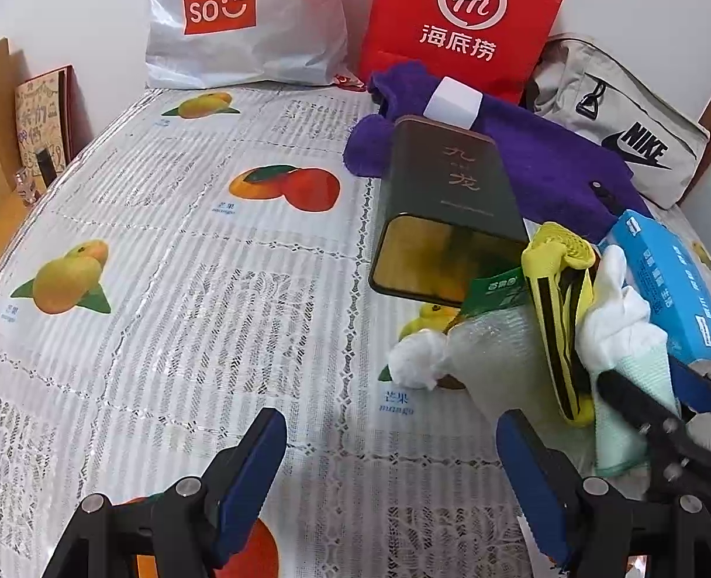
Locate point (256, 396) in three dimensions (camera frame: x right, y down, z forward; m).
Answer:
(-0.048, 0.050, 0.161)

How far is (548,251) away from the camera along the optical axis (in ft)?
0.451

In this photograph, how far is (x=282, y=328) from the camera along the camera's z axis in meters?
0.187

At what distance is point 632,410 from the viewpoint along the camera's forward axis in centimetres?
11.8

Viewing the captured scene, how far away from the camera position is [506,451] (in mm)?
95

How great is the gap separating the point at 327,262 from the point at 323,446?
11.0 centimetres

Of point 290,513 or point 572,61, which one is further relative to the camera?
point 572,61

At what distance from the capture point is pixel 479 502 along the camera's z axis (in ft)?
0.464

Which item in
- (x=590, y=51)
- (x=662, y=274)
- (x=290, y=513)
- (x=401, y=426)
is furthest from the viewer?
(x=590, y=51)

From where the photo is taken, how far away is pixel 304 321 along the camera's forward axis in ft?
0.629

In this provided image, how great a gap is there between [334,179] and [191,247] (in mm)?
122

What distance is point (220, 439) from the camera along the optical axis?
0.145m

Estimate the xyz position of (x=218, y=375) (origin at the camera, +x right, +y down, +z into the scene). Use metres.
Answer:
(-0.068, 0.041, 0.164)

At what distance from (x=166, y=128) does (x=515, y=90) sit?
43.4 cm

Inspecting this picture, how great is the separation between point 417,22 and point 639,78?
0.335 m

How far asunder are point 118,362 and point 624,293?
27.5cm

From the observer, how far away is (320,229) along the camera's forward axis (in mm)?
238

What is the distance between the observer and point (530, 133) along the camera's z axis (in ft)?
1.324

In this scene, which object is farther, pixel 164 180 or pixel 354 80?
pixel 354 80

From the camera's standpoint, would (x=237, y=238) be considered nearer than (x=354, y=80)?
Yes

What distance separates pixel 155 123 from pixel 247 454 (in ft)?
1.169

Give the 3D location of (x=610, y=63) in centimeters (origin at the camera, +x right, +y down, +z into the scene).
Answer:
(34.2, -33.4, 33.6)

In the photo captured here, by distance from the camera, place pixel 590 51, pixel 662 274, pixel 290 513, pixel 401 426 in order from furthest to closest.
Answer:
pixel 590 51, pixel 662 274, pixel 401 426, pixel 290 513
